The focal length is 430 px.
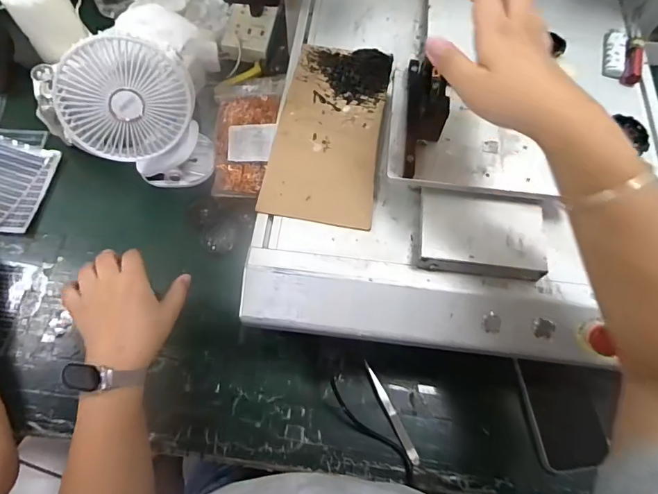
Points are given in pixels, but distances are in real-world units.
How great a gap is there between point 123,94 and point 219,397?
375mm

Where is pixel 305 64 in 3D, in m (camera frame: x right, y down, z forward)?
(-0.030, -0.226, 0.530)

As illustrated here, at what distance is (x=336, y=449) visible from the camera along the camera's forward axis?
0.492 meters

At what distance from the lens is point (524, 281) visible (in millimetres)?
425

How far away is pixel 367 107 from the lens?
0.500 meters

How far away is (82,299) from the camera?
16.43 inches

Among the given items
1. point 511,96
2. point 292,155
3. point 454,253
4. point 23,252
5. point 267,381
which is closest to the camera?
point 511,96

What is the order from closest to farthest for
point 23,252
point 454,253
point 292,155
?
point 454,253
point 292,155
point 23,252

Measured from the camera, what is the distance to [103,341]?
0.396 meters

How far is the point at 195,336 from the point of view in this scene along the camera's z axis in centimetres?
53.4

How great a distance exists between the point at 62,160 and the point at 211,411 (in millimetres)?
429

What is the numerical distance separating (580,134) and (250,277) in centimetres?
30.1

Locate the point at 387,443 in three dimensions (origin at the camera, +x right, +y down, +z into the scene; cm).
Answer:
(6.8, 22.7, 49.4)

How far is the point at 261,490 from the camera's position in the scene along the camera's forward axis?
14.32 inches

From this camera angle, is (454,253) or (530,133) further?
(454,253)

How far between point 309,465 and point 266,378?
10.9 centimetres

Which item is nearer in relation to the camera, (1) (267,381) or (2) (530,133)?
(2) (530,133)

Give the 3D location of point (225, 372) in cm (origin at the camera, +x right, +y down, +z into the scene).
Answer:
(-12.7, 15.4, 52.2)

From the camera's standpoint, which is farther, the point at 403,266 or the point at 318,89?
the point at 318,89

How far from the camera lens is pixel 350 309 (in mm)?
426

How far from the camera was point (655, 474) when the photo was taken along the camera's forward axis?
255mm

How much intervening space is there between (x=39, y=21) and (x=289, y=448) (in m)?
0.688

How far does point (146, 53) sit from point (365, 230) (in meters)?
0.342
